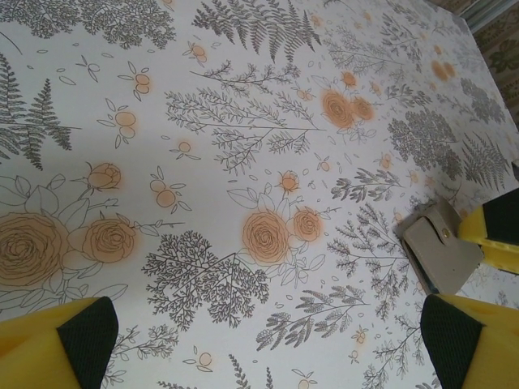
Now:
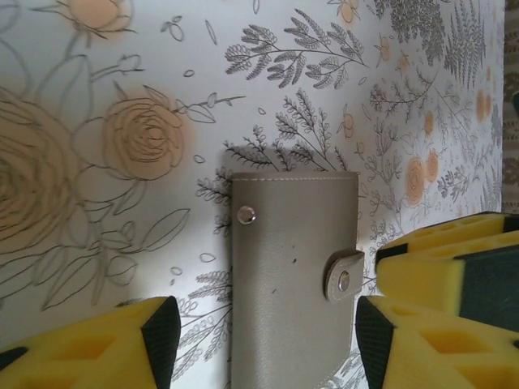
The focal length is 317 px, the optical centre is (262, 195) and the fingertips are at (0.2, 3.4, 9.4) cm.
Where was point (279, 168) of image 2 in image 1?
[362, 240]
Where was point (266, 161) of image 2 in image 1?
[355, 236]
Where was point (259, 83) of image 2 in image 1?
[347, 201]
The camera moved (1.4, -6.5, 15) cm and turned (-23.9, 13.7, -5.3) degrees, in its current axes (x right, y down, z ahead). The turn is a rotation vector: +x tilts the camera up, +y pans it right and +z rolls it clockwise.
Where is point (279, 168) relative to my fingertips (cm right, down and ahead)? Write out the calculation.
Match in image 1: (362, 240)
Lens distortion: small
Corrected for the turn = (362, 240) rotated by (23.9, -13.7, 5.3) degrees = (285, 111)
Parallax in y = 111 - 168 = -57 px
Pixels from centre = 111 - 195 = -84 px
Depth = (focal length * move down - pixels from centre * move ahead) / parallax = (317 * (-6.5) - (-84) * 15) / (-57) = (-2060.5 - (-1260)) / (-57) = -800.5 / (-57) = 14.0 cm
Right of the camera = (x - centre x) * depth / focal length = (279 - 262) * 14.0 / 317 = 0.8 cm
Down from the camera = (y - centre y) * depth / focal length = (168 - 195) * 14.0 / 317 = -1.2 cm
Offset = (right, down, depth) - fingertips = (0.8, -1.2, 14.0) - (0.2, 3.4, 9.4) = (0.6, -4.6, 4.6) cm
Would the fingertips close on that exact spot? no
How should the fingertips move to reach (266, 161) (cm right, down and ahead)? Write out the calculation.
Match in image 1: (355, 236)
Lens distortion: small
Corrected for the turn = (355, 236) rotated by (23.9, -13.7, 5.3) degrees = (279, 106)
Parallax in y = 106 - 161 = -55 px
Pixels from centre = 106 - 195 = -89 px
Depth = (focal length * move down - pixels from centre * move ahead) / parallax = (317 * (-6.5) - (-89) * 15) / (-55) = (-2060.5 - (-1335)) / (-55) = -725.5 / (-55) = 13.2 cm
Right of the camera = (x - centre x) * depth / focal length = (266 - 262) * 13.2 / 317 = 0.2 cm
Down from the camera = (y - centre y) * depth / focal length = (161 - 195) * 13.2 / 317 = -1.4 cm
Offset = (right, down, depth) - fingertips = (0.2, -1.4, 13.2) - (0.2, 3.4, 9.4) = (0.0, -4.8, 3.8) cm
Would the fingertips close on that exact spot? no
